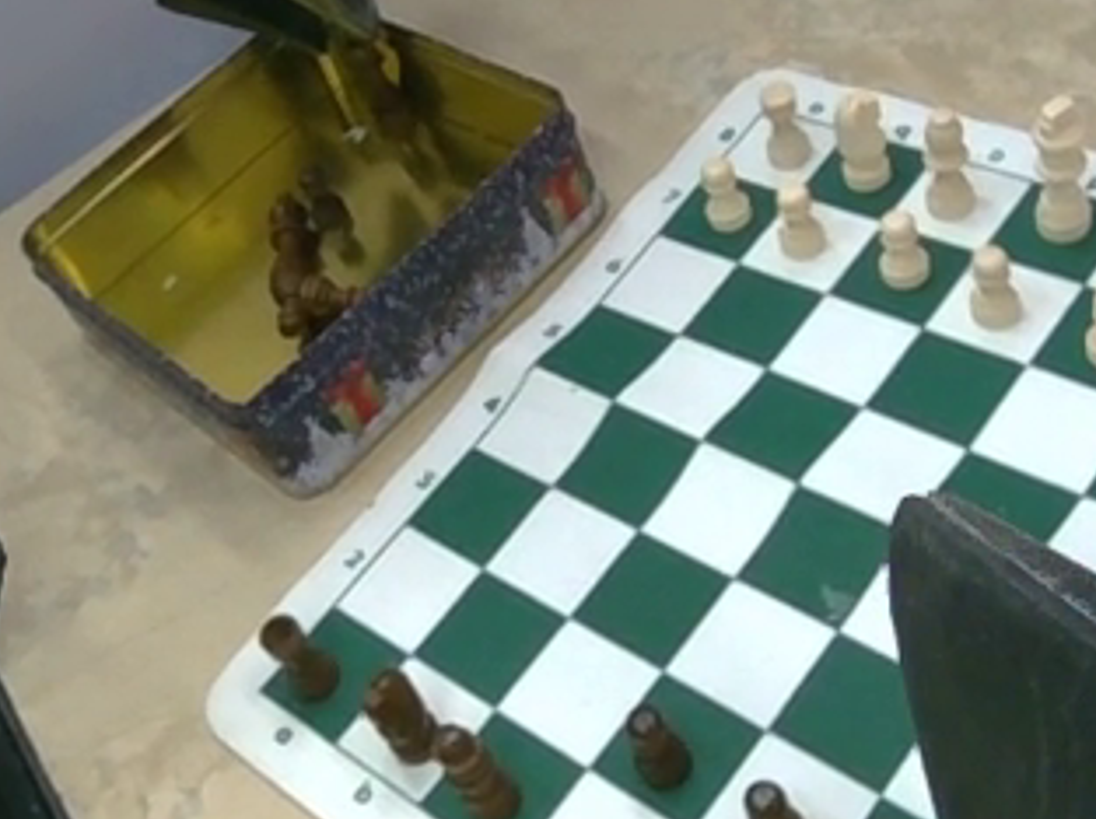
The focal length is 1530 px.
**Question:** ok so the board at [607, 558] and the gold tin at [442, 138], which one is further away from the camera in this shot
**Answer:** The gold tin.

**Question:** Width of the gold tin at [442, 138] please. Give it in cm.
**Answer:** About 17.9 cm.

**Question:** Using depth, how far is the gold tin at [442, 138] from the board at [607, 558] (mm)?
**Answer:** About 227 mm.

